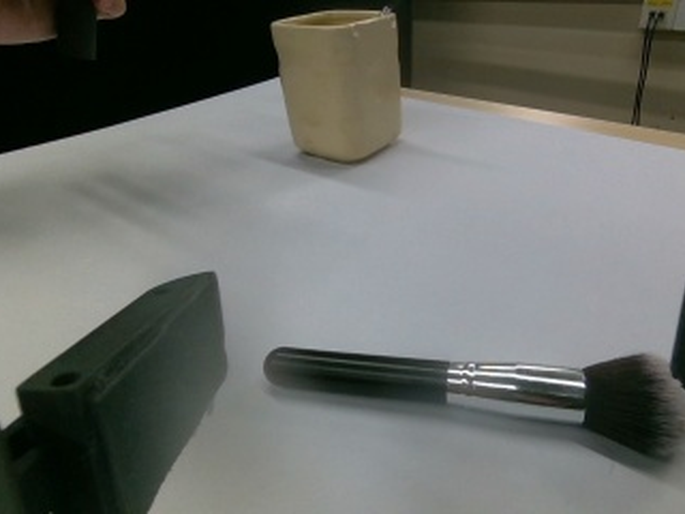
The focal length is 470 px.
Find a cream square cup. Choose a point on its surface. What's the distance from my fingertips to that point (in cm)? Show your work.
Where the fingertips would meet: at (442, 283), depth: about 11.2 cm
Cream square cup: at (335, 46), depth: about 33.9 cm
Forward = object depth - fingertip depth = 33.9 - 11.2 = 22.7 cm
Right of the fingertips: about -6.1 cm
Down from the fingertips: about -16.0 cm
Straight-line distance = sqrt(forward^2 + right^2 + down^2) = sqrt(22.7^2 + (-6.1)^2 + (-16.0)^2) = 28.4 cm
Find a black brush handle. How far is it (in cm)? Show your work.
Location: (352, 373)
Edge pixels: (264, 366), (445, 382)
Apparent size = sqrt((445 - 264)^2 + (382 - 366)^2) = 182 px
True size: about 7.7 cm
Distance from the camera = focal length * true size / apparent size = 470 * 7.7 / 182 = 19.9 cm
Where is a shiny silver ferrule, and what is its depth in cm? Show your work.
Location: (521, 390)
Edge pixels: (449, 381), (583, 396)
Apparent size = sqrt((583 - 449)^2 + (396 - 381)^2) = 135 px
True size: about 4.9 cm
Distance from the camera = focal length * true size / apparent size = 470 * 4.9 / 135 = 17.1 cm
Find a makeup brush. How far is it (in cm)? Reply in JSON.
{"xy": [621, 392], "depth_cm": 16.2}
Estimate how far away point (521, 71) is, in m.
1.506
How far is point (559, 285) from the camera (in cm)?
24.6
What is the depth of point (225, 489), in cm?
16.3
